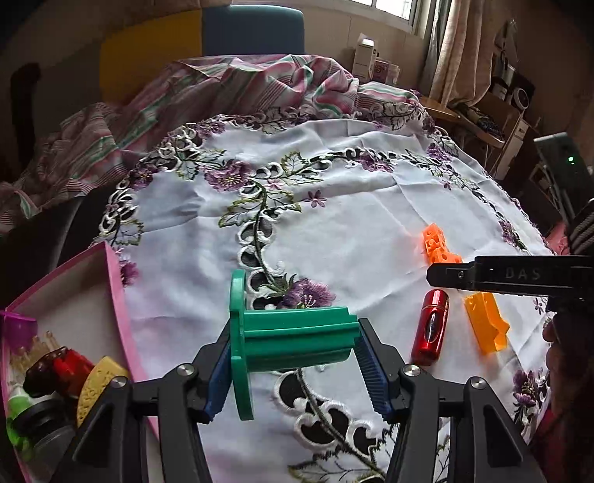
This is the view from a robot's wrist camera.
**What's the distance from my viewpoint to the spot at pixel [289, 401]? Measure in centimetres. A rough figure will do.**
14

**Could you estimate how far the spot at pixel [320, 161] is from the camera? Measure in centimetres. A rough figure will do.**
34

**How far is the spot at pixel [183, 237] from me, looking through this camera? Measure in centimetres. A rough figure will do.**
23

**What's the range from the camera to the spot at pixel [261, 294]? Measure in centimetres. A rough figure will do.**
20

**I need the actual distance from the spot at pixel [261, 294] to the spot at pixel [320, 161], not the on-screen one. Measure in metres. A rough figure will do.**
0.23

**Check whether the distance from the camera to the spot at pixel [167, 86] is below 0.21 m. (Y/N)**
N

